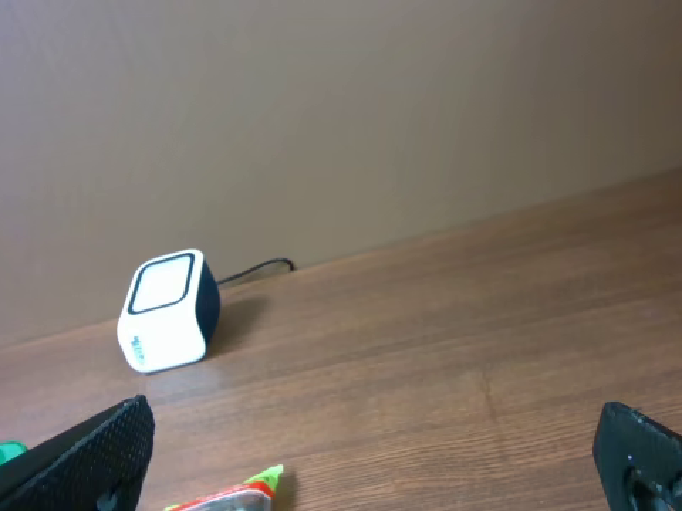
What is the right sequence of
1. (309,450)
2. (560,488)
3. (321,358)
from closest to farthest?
1. (560,488)
2. (309,450)
3. (321,358)

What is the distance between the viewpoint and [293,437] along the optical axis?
0.36m

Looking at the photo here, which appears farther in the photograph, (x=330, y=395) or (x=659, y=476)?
(x=330, y=395)

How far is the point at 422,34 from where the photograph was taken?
0.52 m

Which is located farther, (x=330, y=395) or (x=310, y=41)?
(x=310, y=41)

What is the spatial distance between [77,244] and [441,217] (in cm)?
48.9

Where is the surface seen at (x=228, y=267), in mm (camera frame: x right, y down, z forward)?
(-155, 17, 651)

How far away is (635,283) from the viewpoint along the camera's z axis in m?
0.40

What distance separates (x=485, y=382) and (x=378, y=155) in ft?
1.07

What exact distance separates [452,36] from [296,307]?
0.36 metres

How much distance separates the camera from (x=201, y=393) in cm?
45.2

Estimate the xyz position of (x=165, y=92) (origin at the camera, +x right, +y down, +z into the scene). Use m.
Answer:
(-0.204, -0.191, 0.553)

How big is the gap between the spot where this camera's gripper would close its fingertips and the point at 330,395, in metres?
0.31

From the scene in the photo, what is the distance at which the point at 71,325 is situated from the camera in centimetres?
69.7

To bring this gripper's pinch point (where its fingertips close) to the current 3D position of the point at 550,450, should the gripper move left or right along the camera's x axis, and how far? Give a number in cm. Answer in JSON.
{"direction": "right", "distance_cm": 12.5}

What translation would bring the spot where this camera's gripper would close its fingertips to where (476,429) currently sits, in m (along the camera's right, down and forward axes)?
(0.088, 0.086, 0.218)

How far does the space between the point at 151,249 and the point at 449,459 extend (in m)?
0.49

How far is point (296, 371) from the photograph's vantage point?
0.44m

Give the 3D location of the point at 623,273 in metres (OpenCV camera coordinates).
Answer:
(0.267, 0.017, 0.417)

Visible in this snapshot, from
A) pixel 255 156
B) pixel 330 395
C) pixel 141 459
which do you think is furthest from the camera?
pixel 255 156

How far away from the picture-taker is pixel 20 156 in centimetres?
59.1

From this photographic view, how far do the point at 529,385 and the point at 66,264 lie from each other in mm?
612

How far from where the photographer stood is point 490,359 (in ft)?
1.21

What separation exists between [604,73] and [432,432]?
1.553ft

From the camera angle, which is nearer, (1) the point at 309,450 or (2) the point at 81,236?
(1) the point at 309,450

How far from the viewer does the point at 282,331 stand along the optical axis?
0.51 metres

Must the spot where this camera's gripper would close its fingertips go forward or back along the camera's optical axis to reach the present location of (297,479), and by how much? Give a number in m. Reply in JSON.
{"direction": "forward", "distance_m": 0.229}
